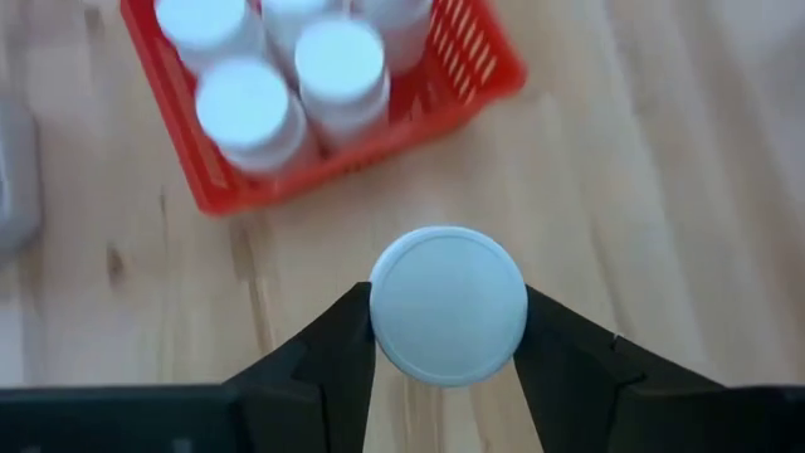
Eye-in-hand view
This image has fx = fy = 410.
(1) Which of the bottle near column 249, row 112 or the cap near column 448, row 297 survives longer if the picture is cropped downward from its top?
Solution: The cap.
(2) Would sliding the bottle near column 249, row 112 leftward in the image start closing the horizontal gap to the cap near column 448, row 297?
Solution: No.
(3) If this photo were rotated a quarter turn clockwise, would the bottle near column 249, row 112 end up below or above the cap near column 448, row 297?
Solution: Above.
(4) If the cap near column 448, row 297 and the bottle near column 249, row 112 were slid sideways until both sat on one line of sight from the camera, which would block the view of the other, the bottle near column 249, row 112 or the cap near column 448, row 297?
Solution: The cap.
(5) Suppose the gripper picks items starting from the bottom of the frame and working up. Which of the cap near column 448, row 297 or the bottle near column 249, row 112 does it pick second?
Solution: The bottle.
(6) If this photo were converted to a disparity image with closer points shown lighter, which would be darker, the bottle near column 249, row 112 or the cap near column 448, row 297?
Solution: The bottle.
